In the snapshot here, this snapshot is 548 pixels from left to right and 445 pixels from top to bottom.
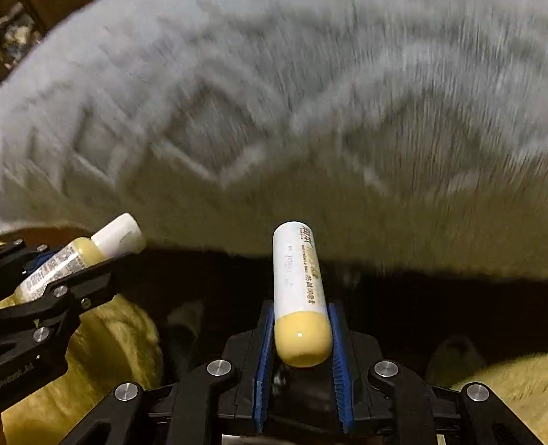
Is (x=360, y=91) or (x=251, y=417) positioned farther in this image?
(x=360, y=91)

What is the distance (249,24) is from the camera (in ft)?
0.36

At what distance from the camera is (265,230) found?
0.17 metres

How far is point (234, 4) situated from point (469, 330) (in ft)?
1.69

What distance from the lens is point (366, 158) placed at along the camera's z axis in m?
0.12

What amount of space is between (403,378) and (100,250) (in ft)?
0.48

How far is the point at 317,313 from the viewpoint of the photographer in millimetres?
102

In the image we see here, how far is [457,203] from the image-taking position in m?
0.11

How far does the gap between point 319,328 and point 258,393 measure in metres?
0.03

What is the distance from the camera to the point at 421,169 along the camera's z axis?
4.30 inches

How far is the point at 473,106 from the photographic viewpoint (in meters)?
0.09

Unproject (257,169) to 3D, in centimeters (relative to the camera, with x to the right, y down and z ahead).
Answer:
(-0.8, -2.5, 14.4)

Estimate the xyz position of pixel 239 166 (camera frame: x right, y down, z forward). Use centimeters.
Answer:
(-1.7, -2.7, 14.7)

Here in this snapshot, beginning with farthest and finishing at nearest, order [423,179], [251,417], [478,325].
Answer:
[478,325] > [423,179] > [251,417]

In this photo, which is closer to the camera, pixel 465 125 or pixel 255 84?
pixel 465 125

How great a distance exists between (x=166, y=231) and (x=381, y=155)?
0.522ft

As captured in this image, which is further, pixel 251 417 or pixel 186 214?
pixel 186 214

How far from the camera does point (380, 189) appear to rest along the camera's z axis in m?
0.12

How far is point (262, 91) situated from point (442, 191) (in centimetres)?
8.6

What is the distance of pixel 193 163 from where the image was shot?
0.513ft

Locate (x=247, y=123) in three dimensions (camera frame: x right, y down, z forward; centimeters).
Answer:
(-1.2, -4.4, 13.1)

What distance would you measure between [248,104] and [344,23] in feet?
0.17

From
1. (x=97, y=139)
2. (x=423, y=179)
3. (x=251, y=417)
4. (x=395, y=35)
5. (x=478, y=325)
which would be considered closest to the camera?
(x=251, y=417)
